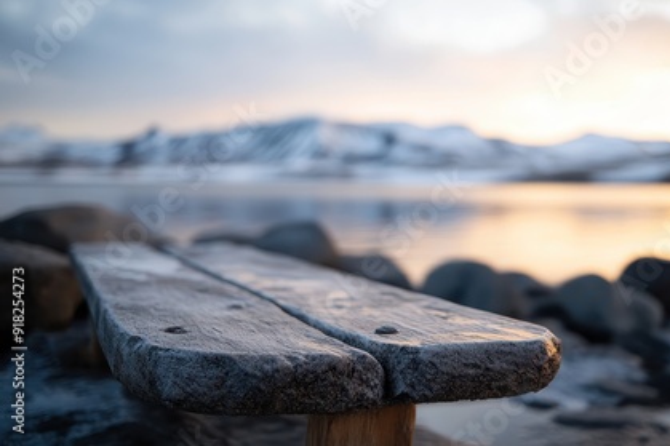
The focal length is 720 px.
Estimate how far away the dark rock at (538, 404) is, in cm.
466.0
